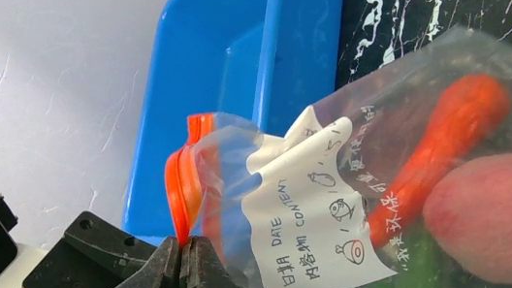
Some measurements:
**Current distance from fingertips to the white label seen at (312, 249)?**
It's 5.3 centimeters.

